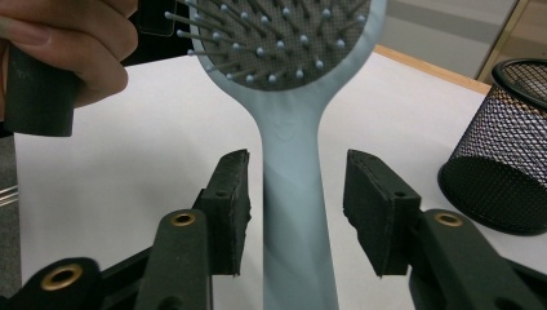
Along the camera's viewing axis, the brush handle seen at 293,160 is 4 inches out.
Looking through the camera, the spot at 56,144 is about 11 inches away.
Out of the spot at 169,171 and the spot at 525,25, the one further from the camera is the spot at 525,25.
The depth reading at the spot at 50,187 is 9 inches.
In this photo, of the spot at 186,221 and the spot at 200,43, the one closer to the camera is the spot at 186,221.
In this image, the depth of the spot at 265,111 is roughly 4 inches.
